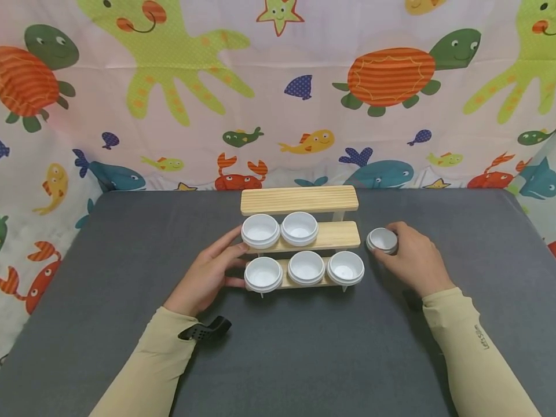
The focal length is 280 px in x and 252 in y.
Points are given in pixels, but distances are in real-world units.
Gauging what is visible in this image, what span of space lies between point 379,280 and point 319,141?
33.1 cm

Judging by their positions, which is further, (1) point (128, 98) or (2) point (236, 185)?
(2) point (236, 185)

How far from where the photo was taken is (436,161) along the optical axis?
607 millimetres

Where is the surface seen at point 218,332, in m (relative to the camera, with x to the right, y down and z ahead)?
(-0.089, 0.208, 0.435)

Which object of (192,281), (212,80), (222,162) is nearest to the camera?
(192,281)

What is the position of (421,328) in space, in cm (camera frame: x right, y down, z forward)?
(24.4, 22.6, 45.5)

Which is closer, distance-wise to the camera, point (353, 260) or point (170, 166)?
point (353, 260)

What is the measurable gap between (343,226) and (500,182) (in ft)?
1.57

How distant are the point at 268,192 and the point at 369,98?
10.35 inches

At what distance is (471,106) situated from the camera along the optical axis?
1.610 feet

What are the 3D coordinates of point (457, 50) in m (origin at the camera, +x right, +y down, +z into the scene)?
(0.283, -0.277, 0.416)

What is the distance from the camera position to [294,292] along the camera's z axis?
0.52 metres

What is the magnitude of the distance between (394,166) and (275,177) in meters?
0.28

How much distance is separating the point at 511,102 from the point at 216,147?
58.2 centimetres

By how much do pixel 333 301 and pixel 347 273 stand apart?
0.260 ft

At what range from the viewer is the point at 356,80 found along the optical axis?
47.1 cm

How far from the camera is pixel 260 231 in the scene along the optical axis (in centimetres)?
48.4

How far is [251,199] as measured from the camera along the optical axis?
1.596 feet

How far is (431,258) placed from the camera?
428 mm

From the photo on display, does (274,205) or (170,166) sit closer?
(274,205)

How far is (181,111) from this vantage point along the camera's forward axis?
21.14 inches

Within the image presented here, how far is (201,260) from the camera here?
466 mm

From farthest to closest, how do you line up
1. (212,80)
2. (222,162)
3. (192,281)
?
1. (222,162)
2. (212,80)
3. (192,281)
